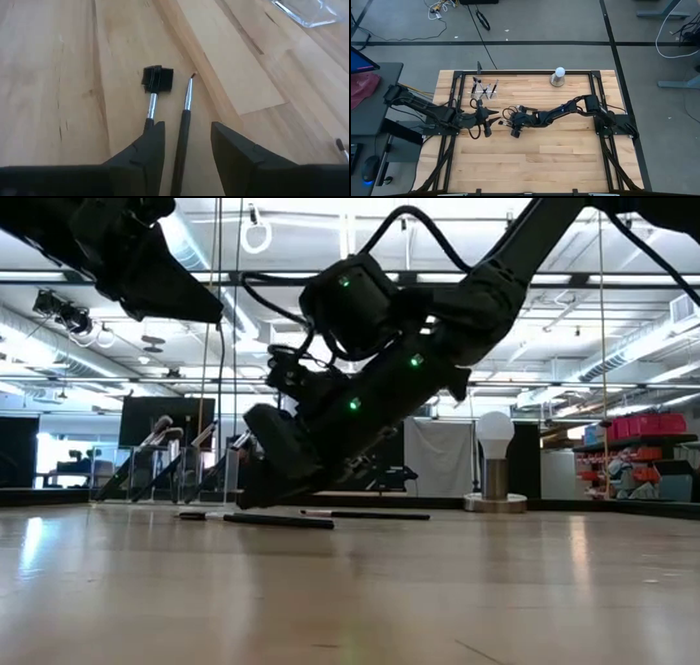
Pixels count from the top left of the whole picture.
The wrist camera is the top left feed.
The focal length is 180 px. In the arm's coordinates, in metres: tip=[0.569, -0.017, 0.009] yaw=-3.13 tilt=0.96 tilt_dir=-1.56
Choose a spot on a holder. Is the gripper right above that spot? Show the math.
Holder: at (308, 11)
Spot straight below the gripper: (188, 135)
Error right in the picture ≈ 0.142 m
Error up in the picture ≈ 0.149 m
Picture right, in the arm's axes = (cos(yaw), sin(yaw)) = (cos(-3.13), sin(-3.13)) = (-1.000, -0.012)
Picture up, in the arm's axes = (-sin(yaw), cos(yaw)) = (0.012, -1.000)
Move = error right · picture right + error up · picture up = 0.142 · (-1.000, -0.012) + 0.149 · (0.012, -1.000) = (-0.140, -0.151) m
Goal = tip + move = (0.569, -0.017) + (-0.140, -0.151) = (0.429, -0.168) m
Distance to move = √((-0.140)² + (-0.151)²) = 0.206 m
Lined up (within 0.02 m)? 0.206 ≥ 0.02, so no
